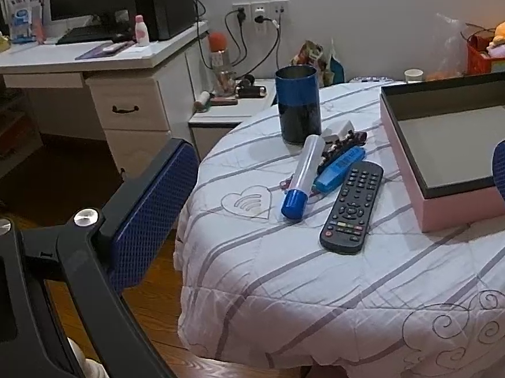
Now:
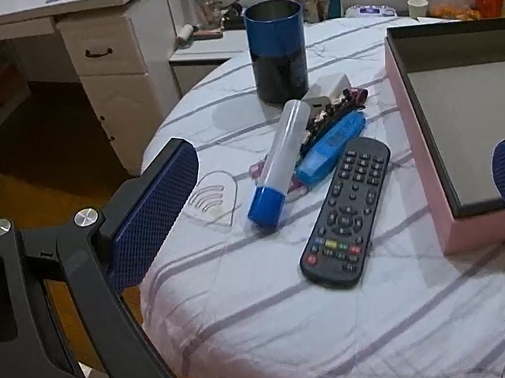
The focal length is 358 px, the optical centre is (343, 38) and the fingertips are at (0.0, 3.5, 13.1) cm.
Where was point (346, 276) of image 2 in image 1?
[352, 244]
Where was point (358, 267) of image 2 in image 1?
[361, 239]
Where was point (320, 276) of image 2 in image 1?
[334, 244]
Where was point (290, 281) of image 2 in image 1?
[312, 249]
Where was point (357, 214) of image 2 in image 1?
[359, 206]
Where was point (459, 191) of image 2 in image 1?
[428, 184]
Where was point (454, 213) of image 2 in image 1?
[425, 195]
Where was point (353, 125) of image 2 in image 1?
[356, 154]
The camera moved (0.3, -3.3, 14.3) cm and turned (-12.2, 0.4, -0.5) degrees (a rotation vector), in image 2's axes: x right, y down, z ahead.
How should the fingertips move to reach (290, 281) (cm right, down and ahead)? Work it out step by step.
In image 1: (312, 249)
Lens distortion: too large to triangulate
Depth by eye ~ 21.4 cm
Right of the camera ~ -3.9 cm
Down from the camera ~ 17.7 cm
Offset = (right, down, depth) - fingertips = (-3.9, 17.7, 21.4) - (0.0, 3.5, 13.1) = (-3.9, 14.2, 8.3) cm
Between the fingers? no
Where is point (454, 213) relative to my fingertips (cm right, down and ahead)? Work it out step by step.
In image 1: (425, 195)
Lens distortion: large, but it mostly cancels out here
Without the rotation = (425, 195) rotated by (12.2, -0.4, 0.5) degrees = (416, 111)
Disparity in y = 111 - 213 = -102 px
Pixels from centre = 111 - 38 = 73 px
Depth = (focal length * move down - pixels from centre * move ahead) / disparity = (358 * (-3.3) - 73 * 14.3) / (-102) = (-1181.4 - 1043.9) / (-102) = -2225.3 / (-102) = 21.8 cm
Right of the camera ~ 7.7 cm
Down from the camera ~ 12.1 cm
Offset = (right, down, depth) - fingertips = (7.7, 12.1, 21.8) - (0.0, 3.5, 13.1) = (7.7, 8.6, 8.7) cm
Between the fingers? no
